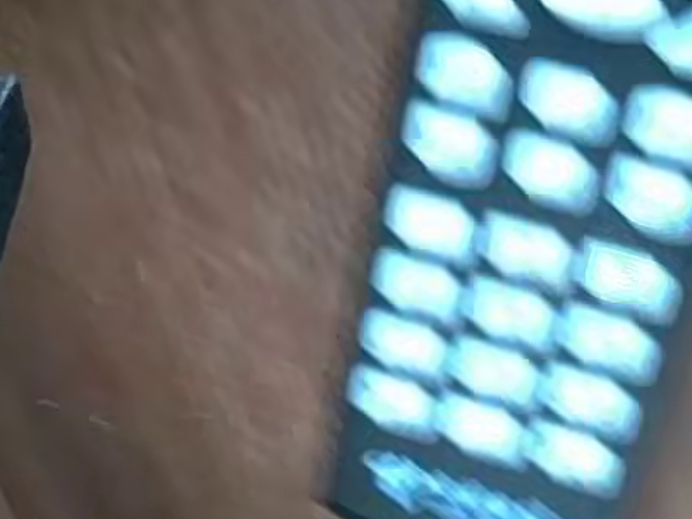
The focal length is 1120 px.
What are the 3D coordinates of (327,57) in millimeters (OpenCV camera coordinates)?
(-3, -32, 177)

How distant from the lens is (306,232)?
0.194 meters

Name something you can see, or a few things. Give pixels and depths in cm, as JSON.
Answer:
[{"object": "black remote control", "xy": [589, 102], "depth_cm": 14.9}]

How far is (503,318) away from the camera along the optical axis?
0.168 m

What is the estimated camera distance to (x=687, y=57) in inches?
5.63

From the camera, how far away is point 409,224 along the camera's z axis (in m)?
0.166

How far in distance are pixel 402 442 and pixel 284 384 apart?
0.035 meters

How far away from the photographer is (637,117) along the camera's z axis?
0.487 feet

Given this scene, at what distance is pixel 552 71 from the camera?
149mm

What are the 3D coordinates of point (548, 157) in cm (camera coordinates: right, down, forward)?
(2.8, -1.4, 15.5)

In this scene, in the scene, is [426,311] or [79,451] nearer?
[426,311]

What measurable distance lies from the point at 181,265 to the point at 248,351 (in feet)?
0.068

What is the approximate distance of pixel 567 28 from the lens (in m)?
0.146

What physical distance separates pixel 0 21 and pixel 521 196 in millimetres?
94

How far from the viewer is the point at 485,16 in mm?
148
